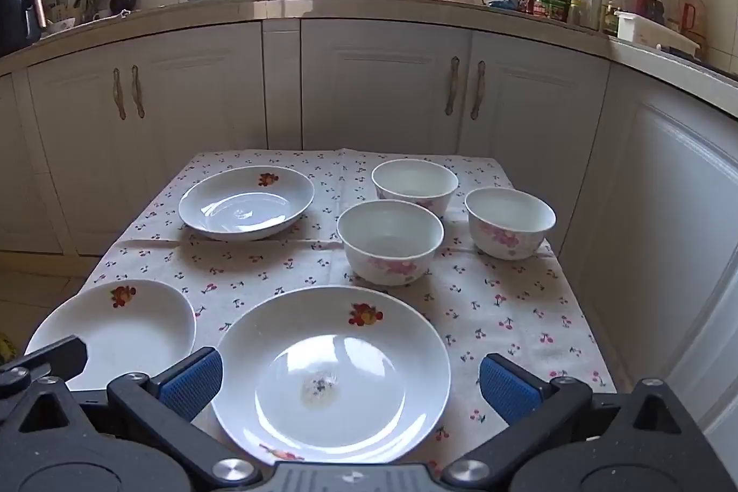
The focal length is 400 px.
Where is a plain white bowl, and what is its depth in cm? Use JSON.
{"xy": [391, 240], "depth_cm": 45.1}
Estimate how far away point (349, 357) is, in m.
0.33
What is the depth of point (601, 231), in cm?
87.1
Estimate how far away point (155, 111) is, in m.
0.89
